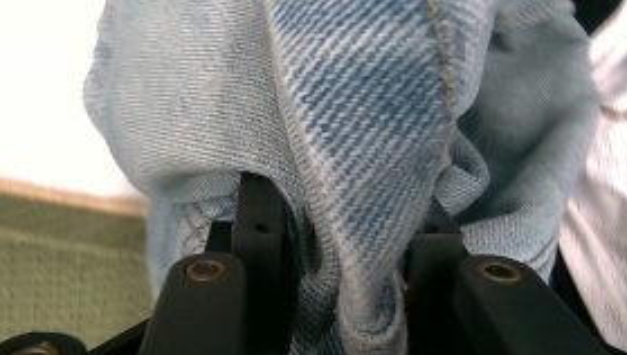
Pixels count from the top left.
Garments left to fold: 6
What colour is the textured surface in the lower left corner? Olive green
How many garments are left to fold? There are 6 garments left to fold.
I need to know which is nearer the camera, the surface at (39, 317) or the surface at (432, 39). the surface at (432, 39)
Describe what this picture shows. A black two-jawed gripper is holding bunched-up light blue denim, with a green textured surface at the lower left and pale fabric at the right.
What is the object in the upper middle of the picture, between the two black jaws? It is a bunched-up piece of denim fabric.
